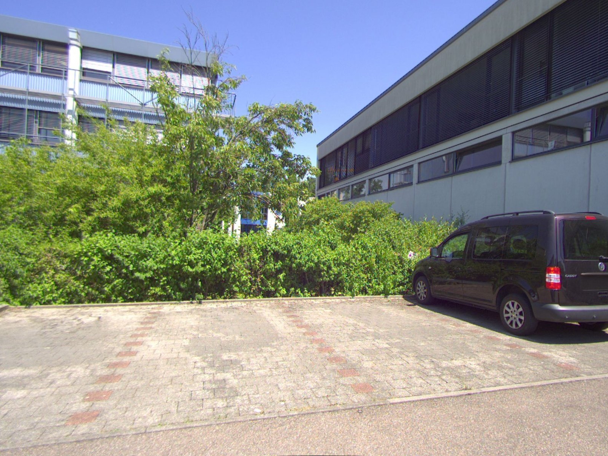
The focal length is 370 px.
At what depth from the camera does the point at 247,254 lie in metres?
8.42

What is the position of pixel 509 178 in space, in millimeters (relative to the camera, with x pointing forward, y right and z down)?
(11850, 6685, -1551)

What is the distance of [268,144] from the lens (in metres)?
13.0

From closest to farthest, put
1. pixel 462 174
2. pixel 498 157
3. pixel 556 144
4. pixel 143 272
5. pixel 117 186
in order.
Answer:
pixel 143 272 → pixel 117 186 → pixel 556 144 → pixel 498 157 → pixel 462 174

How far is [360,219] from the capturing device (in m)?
18.0

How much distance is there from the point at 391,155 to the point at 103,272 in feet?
52.4

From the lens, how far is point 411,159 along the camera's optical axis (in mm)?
17894

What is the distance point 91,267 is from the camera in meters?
7.54

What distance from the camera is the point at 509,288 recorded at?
5969mm

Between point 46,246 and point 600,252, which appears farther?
point 46,246

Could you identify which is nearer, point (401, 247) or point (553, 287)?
point (553, 287)

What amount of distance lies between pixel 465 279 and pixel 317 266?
10.7 feet

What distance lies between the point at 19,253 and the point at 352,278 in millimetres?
6823

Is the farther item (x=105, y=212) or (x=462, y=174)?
(x=462, y=174)

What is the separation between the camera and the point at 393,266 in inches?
372

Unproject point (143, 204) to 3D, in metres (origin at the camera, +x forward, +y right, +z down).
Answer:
(8.55, -3.57, -0.50)

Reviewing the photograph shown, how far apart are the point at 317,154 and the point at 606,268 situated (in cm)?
2983

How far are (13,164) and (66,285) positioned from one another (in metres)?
3.53

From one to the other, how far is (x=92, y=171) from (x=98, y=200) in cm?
69

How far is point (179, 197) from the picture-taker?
29.1ft

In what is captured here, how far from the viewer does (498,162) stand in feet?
40.6

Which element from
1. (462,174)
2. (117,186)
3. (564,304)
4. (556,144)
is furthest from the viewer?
(462,174)

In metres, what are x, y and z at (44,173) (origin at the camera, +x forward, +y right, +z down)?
(9.01, -6.01, -1.22)
